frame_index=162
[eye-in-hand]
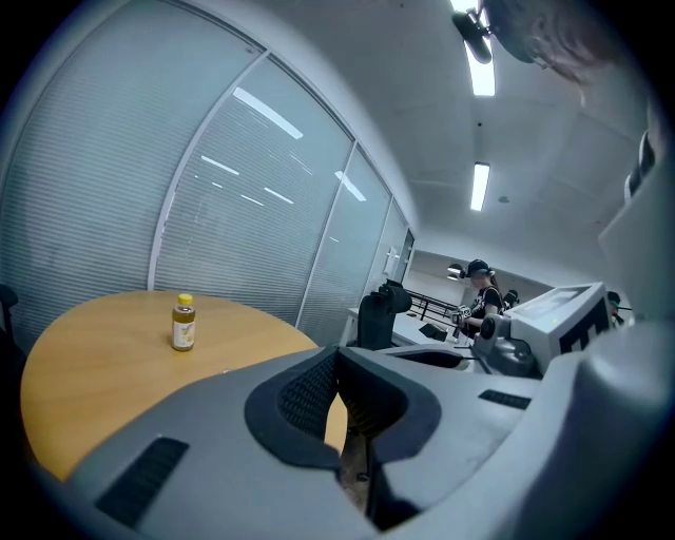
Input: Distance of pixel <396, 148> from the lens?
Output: 1.96 metres
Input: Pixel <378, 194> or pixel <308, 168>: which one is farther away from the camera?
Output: pixel <378, 194>
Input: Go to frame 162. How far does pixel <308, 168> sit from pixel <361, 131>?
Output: 0.90 metres
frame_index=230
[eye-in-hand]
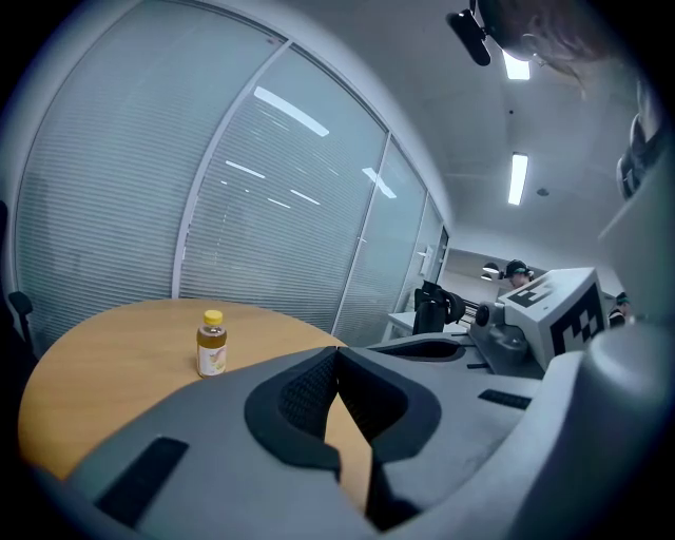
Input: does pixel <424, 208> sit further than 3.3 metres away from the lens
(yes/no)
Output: no
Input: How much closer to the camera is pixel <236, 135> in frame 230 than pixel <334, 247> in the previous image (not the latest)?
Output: 1.00 metres
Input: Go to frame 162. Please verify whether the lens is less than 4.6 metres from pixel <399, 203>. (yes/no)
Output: yes
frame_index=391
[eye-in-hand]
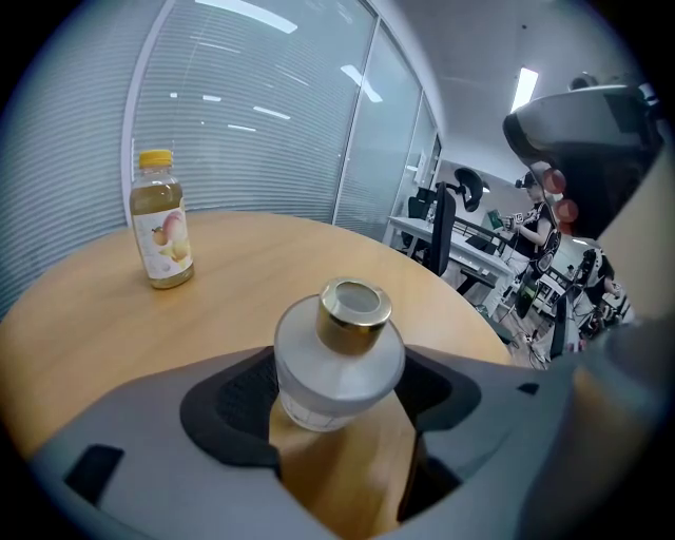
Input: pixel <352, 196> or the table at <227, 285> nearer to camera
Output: the table at <227, 285>
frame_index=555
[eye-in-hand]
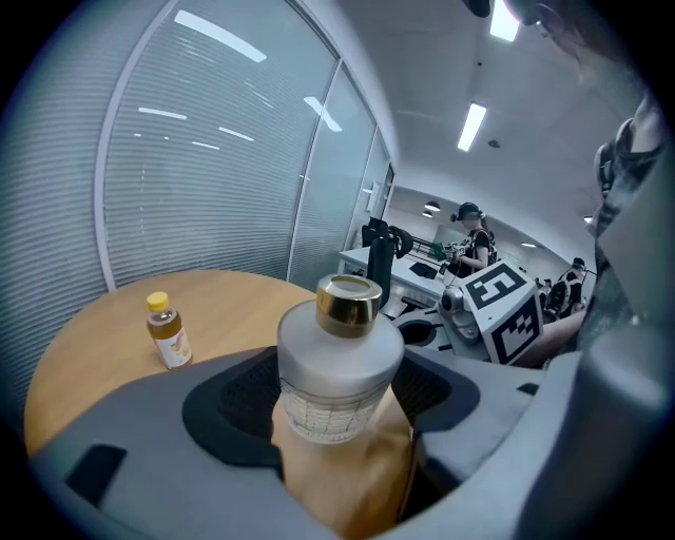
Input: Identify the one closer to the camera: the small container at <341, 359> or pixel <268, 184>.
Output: the small container at <341, 359>
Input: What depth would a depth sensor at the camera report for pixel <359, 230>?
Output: 2.51 metres
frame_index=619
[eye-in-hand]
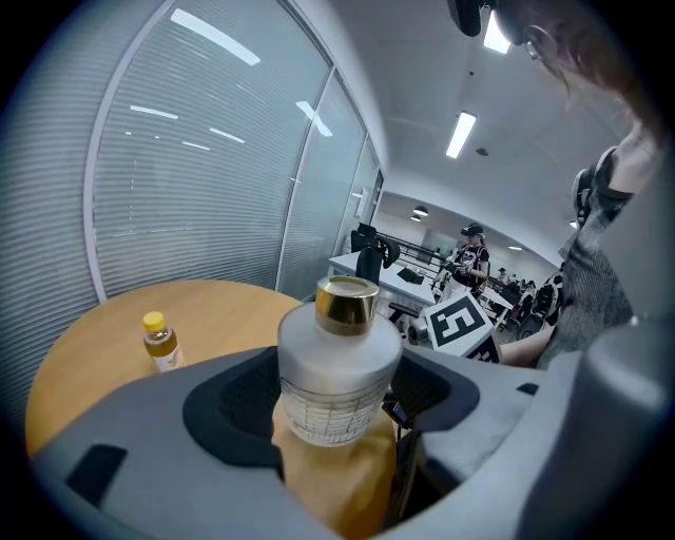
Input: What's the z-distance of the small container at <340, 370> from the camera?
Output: 0.06 metres
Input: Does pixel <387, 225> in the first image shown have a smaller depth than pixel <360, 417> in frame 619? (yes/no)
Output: no
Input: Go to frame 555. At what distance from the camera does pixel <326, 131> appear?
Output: 1.00 metres
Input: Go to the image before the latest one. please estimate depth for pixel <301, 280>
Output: 1.55 metres
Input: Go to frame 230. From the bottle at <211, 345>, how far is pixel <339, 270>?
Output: 0.98 metres
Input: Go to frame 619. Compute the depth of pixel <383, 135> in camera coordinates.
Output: 2.20 metres
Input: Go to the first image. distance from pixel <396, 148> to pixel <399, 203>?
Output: 0.86 metres
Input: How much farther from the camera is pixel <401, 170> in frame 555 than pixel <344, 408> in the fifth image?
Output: 3.21 metres
